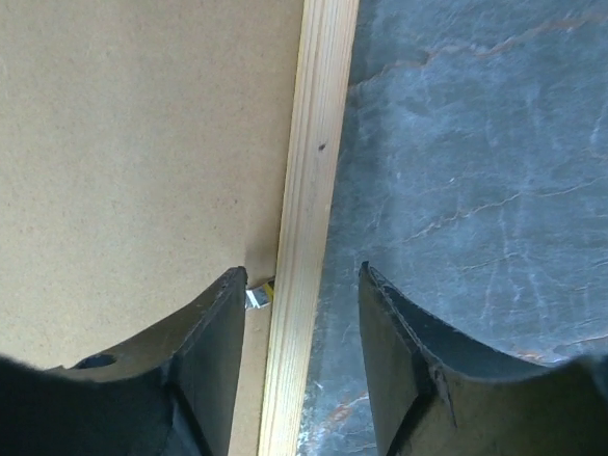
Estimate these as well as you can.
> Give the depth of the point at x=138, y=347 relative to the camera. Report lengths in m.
Looks like 0.082 metres.
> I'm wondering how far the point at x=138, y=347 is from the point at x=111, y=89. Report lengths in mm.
About 97 millimetres.
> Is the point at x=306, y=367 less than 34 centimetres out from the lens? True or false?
True.
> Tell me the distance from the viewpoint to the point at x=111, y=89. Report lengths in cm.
Estimated at 14.5 centimetres.
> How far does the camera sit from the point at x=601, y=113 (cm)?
Maybe 15.7 centimetres.
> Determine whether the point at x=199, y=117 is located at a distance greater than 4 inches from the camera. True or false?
True.
